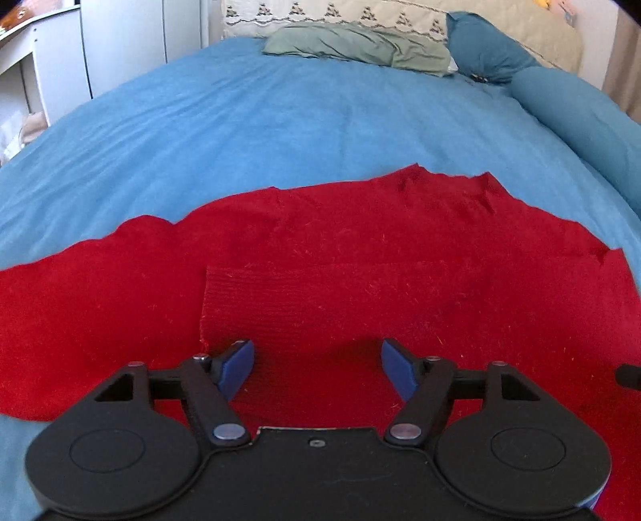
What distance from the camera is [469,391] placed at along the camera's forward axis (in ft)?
0.28

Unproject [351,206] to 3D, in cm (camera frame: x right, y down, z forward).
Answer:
(2.6, -5.4, 21.8)

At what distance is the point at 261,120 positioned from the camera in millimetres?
332

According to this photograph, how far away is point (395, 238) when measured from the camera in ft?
0.65

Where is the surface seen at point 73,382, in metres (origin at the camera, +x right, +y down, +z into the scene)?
(-0.131, 0.055, 0.114)

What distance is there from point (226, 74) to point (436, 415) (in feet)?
2.27

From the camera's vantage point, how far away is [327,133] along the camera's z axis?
0.32m

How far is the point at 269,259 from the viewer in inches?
6.95

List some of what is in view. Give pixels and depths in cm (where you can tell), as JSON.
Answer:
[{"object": "cream quilted headboard", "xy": [400, 15]}, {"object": "blue bedspread", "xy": [280, 120], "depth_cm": 33.5}, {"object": "crumpled grey-green cloth", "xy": [356, 43], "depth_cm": 73.8}, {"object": "teal bolster", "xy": [580, 116]}, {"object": "red knitted garment", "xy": [360, 273], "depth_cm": 16.9}]

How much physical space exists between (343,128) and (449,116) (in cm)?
25.8

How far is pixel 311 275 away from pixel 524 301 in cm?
14.1

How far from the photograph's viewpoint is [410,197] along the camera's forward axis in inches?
9.33

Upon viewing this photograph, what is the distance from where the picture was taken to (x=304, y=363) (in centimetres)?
14.0

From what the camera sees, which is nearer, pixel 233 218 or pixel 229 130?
pixel 233 218

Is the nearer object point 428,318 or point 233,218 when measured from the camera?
point 428,318

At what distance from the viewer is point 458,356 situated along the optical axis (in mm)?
143

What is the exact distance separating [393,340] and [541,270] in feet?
0.49

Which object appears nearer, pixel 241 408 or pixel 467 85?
pixel 241 408
